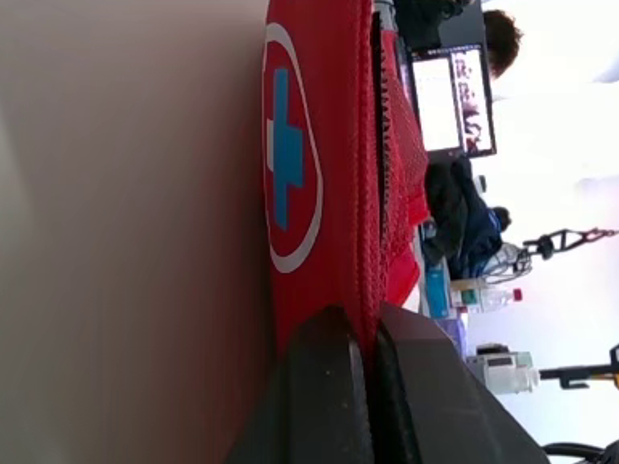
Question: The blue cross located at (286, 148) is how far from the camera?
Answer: The camera is separated from the blue cross located at (286, 148) by 12.7 centimetres.

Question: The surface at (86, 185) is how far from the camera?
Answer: The camera is separated from the surface at (86, 185) by 10.3 centimetres.

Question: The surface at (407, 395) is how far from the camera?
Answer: The camera is separated from the surface at (407, 395) by 6.7 centimetres.

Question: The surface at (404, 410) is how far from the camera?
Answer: The camera is separated from the surface at (404, 410) by 6.6 centimetres.

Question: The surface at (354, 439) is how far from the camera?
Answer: The camera is separated from the surface at (354, 439) by 6.3 centimetres.

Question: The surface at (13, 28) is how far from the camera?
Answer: The camera is separated from the surface at (13, 28) by 9.4 centimetres.

